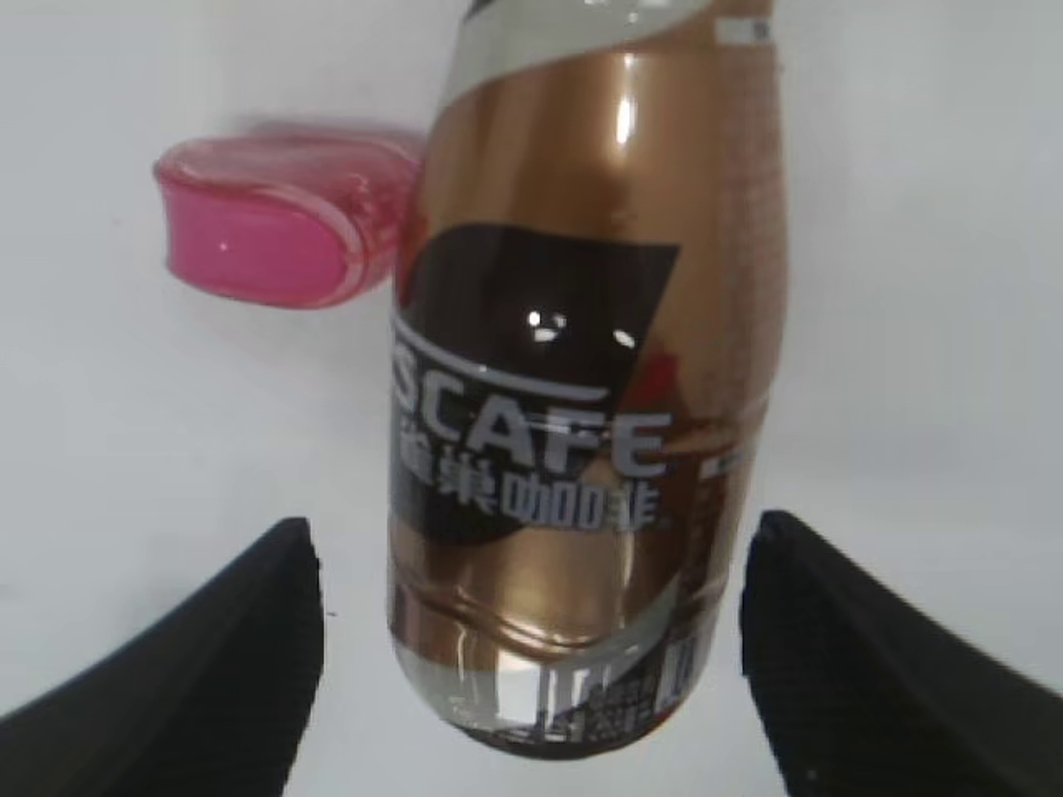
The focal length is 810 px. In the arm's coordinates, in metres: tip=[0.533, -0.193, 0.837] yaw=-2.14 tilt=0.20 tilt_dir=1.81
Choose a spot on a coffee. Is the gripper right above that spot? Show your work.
Coffee: pixel (573, 382)
Where the gripper would land: (527, 538)
Gap right in the picture ≈ 0.006 m
Gap up in the picture ≈ 0.033 m
Picture right, in the arm's axes = (cos(yaw), sin(yaw)) = (cos(-2.14), sin(-2.14)) = (-0.539, -0.842)
Picture up, in the arm's axes = (-sin(yaw), cos(yaw)) = (0.842, -0.539)
Move = gap right * picture right + gap up * picture up = 0.006 * (-0.539, -0.842) + 0.033 * (0.842, -0.539) = (0.025, -0.023) m
Target = tip + move = (0.533, -0.193) + (0.025, -0.023) = (0.558, -0.216) m
Distance to move = sqrt(0.025^2 + (-0.023)^2) = 0.034 m
Lined up (within 0.02 m)? 0.034 >= 0.02, so no
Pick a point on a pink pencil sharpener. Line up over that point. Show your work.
Pink pencil sharpener: pixel (274, 224)
Where the gripper would land: (527, 538)
Gap right in the picture ≈ -0.038 m
Gap up in the picture ≈ 0.041 m
Picture right, in the arm's axes = (cos(yaw), sin(yaw)) = (cos(-2.14), sin(-2.14)) = (-0.539, -0.842)
Picture up, in the arm's axes = (-sin(yaw), cos(yaw)) = (0.842, -0.539)
Move = gap right * picture right + gap up * picture up = -0.038 * (-0.539, -0.842) + 0.041 * (0.842, -0.539) = (0.055, 0.010) m
Target = tip + move = (0.533, -0.193) + (0.055, 0.010) = (0.588, -0.183) m
Distance to move = sqrt(0.055^2 + 0.010^2) = 0.056 m
Lined up before moving (within 0.02 m)? 0.056 >= 0.02, so no
